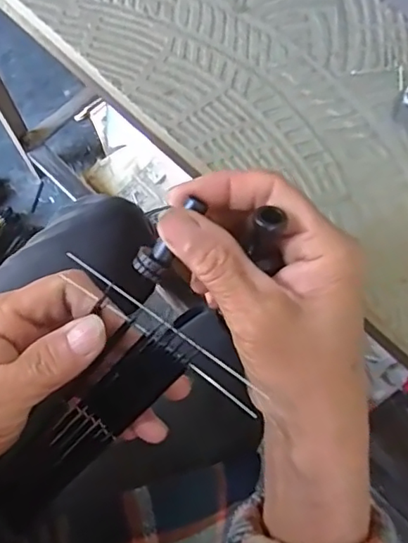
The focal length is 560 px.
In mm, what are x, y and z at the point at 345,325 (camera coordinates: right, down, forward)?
(52, 19, 216)

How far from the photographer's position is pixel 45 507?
0.433 metres

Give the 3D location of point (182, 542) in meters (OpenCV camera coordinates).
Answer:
(-0.018, 0.198, 0.437)

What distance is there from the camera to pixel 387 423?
1106 mm

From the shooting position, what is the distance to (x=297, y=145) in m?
0.329

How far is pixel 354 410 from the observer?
0.724ft

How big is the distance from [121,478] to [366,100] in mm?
330

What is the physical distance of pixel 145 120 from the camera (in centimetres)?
32.7

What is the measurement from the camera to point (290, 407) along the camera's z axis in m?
0.224

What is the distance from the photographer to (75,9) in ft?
1.097

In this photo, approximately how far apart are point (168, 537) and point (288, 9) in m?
0.385

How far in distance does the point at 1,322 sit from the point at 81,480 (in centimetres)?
25.3

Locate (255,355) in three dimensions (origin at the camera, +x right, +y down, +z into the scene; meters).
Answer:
(0.019, 0.031, 0.216)

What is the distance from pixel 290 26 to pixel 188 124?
0.322ft

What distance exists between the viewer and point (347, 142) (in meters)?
0.332

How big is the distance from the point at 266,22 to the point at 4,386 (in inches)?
10.55

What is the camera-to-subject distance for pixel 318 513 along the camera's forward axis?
0.780ft
